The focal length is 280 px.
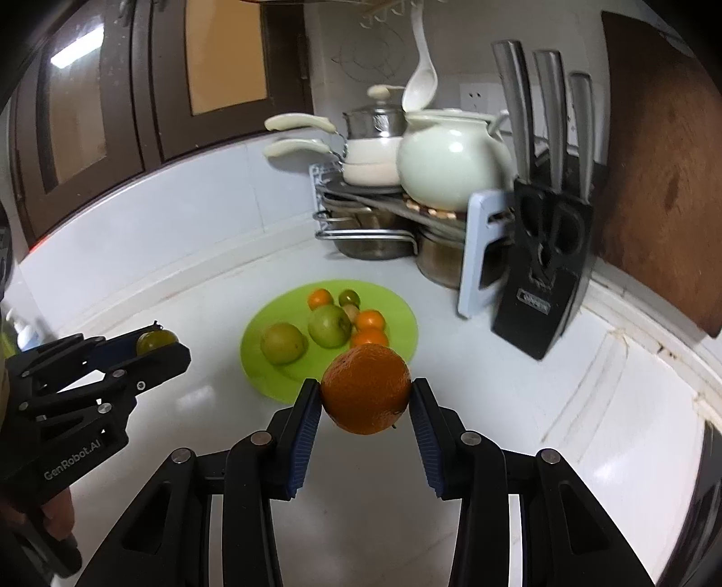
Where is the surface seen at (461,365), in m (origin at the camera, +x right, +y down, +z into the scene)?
(0.108, 0.062, 0.298)

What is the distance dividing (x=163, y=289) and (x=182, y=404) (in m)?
0.307

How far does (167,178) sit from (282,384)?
0.439 meters

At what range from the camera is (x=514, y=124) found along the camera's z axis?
0.171 meters

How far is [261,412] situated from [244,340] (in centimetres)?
10.5

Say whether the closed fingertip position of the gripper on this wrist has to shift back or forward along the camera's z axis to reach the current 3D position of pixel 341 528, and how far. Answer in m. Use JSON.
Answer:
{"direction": "forward", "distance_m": 0.041}

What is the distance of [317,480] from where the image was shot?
0.676 feet

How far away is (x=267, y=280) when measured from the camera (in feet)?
1.582

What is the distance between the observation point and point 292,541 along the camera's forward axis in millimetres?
160

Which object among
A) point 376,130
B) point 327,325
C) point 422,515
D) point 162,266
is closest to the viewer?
point 422,515

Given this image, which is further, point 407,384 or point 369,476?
point 369,476

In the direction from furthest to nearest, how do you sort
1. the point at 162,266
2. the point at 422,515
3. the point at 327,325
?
the point at 162,266
the point at 327,325
the point at 422,515

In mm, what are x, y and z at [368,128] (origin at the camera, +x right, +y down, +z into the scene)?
(5, -300, 389)

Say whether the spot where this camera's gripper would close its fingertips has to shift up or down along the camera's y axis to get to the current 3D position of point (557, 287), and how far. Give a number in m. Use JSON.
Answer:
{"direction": "up", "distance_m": 0.060}

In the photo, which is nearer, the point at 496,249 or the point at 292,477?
the point at 292,477

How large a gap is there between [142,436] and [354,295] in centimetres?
33.9

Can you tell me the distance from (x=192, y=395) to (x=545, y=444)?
0.395 metres

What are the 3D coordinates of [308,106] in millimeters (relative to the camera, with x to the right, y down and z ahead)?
(-132, -468, 504)

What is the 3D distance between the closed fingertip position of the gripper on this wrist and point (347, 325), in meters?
0.193

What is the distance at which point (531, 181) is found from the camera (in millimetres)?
201

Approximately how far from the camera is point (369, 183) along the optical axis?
1.389 feet

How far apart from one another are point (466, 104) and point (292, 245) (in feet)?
1.526

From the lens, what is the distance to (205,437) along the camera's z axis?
0.778ft

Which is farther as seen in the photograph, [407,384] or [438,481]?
[407,384]

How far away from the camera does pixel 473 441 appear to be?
7.3 cm

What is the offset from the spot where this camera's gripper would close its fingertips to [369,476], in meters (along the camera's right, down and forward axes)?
(0.002, 0.106, 0.078)

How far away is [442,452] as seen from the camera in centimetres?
7.1
